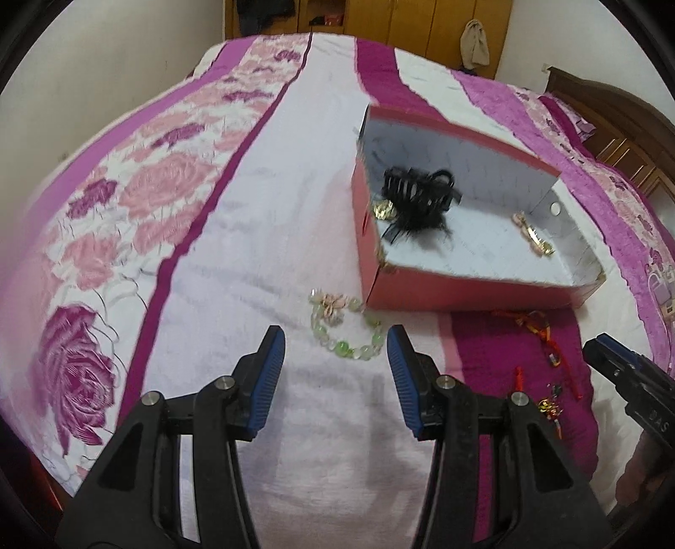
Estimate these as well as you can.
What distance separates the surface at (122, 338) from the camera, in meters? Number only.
0.128

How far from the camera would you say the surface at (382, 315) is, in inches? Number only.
6.6

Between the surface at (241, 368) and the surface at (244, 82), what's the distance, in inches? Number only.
27.9

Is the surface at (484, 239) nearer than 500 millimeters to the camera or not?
yes

